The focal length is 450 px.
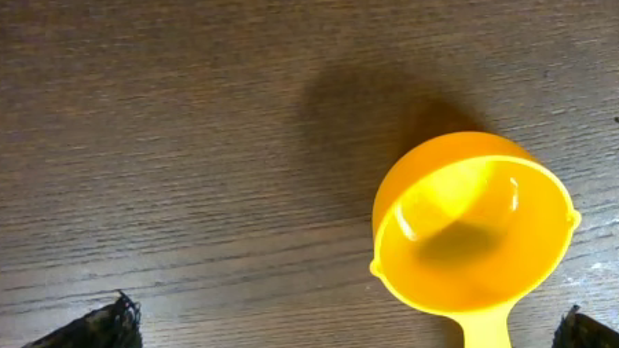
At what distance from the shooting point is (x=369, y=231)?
175mm

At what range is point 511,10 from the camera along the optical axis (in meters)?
0.143

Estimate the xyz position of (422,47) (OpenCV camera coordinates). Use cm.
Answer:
(3.9, -4.3, 14.9)

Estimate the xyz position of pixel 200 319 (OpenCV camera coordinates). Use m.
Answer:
(-0.046, 0.062, 0.193)

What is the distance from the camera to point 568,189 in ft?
0.537

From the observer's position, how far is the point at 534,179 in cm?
13.5

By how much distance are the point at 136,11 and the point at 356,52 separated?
73mm

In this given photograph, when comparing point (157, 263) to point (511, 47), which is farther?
point (157, 263)

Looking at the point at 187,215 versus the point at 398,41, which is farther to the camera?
the point at 187,215

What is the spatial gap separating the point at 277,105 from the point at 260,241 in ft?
0.180

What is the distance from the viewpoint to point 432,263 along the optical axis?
0.549ft

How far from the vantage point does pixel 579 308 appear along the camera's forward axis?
182 mm

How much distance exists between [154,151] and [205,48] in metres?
0.042

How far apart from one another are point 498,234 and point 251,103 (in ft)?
0.338

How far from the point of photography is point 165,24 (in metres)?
0.152

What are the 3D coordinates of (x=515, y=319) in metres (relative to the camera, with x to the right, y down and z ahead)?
(0.090, 0.064, 0.186)

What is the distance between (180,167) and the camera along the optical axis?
0.170 meters

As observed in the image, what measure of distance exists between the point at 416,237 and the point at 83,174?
0.127 m

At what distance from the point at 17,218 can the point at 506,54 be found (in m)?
0.191

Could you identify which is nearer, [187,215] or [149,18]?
[149,18]

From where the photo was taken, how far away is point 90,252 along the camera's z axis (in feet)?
0.605
